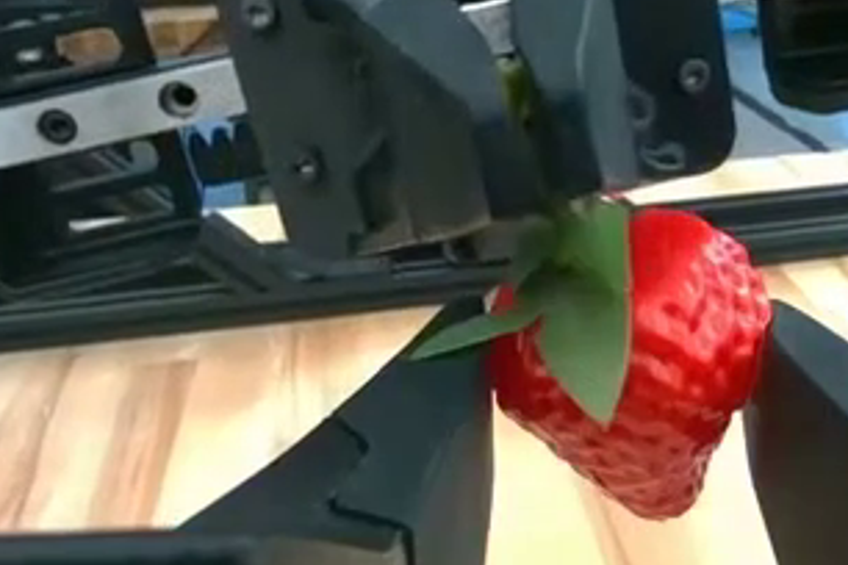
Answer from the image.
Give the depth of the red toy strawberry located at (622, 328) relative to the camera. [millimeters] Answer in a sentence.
The depth of the red toy strawberry located at (622, 328) is 84mm.
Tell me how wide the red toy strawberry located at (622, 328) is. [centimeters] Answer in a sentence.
In reality, the red toy strawberry located at (622, 328) is 3cm wide.
